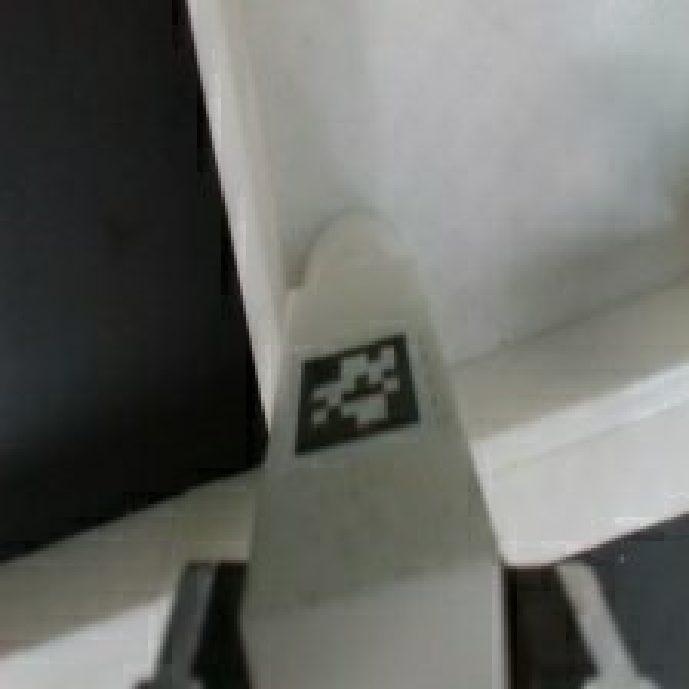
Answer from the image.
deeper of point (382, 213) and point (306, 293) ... Point (382, 213).
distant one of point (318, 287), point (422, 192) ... Point (422, 192).
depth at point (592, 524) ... 13.6 centimetres.
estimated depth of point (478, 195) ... 14.1 centimetres.
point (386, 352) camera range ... 9.2 centimetres.
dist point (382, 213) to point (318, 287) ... 3.2 centimetres.
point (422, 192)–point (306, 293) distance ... 4.4 centimetres.
